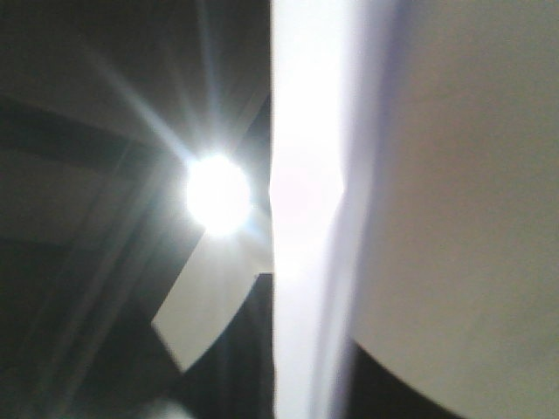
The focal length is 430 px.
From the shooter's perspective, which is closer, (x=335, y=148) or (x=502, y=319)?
(x=335, y=148)

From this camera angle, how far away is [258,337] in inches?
3.27

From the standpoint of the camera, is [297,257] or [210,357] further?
[297,257]

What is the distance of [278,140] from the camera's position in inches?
4.55

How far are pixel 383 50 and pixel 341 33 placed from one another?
0.704 feet

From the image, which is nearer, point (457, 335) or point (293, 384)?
point (293, 384)

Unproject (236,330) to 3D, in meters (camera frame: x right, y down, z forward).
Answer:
(-0.009, 0.027, 0.087)

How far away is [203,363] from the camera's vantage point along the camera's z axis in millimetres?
74

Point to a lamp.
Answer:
[218, 194]

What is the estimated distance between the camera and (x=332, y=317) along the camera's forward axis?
206 millimetres

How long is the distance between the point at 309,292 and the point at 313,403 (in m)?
0.133

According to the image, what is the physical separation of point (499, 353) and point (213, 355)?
47.4 cm

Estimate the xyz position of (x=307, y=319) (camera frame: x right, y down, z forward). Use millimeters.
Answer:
(6, 26, 89)

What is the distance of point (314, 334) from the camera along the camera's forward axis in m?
0.084

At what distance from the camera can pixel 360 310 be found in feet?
1.837

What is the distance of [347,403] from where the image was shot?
6.4cm

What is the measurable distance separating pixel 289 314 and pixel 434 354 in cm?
48.3

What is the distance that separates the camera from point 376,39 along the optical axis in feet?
0.653

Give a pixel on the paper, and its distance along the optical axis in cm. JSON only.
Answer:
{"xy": [306, 218], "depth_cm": 10.1}
